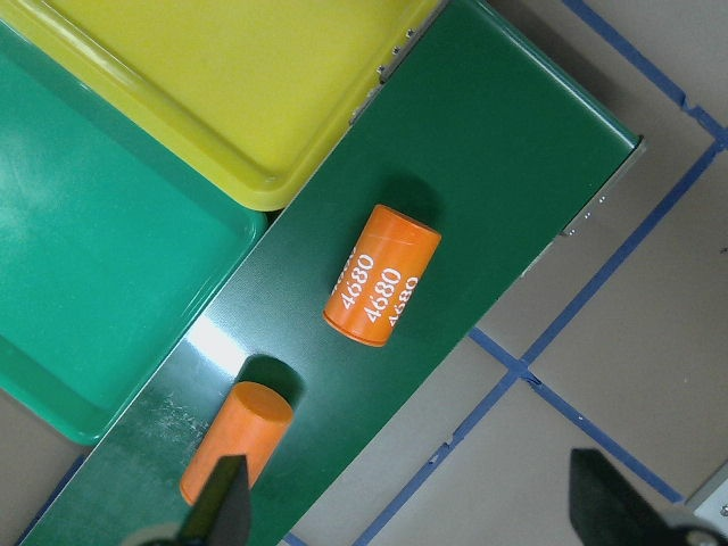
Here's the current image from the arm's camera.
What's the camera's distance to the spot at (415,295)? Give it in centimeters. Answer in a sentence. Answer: In camera coordinates, the spot at (415,295) has a depth of 35.9cm.
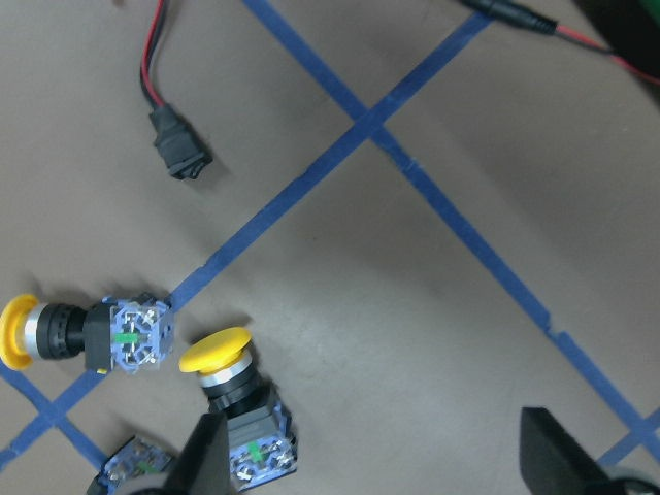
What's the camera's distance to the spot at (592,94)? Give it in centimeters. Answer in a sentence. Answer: In camera coordinates, the spot at (592,94) has a depth of 25.8cm.
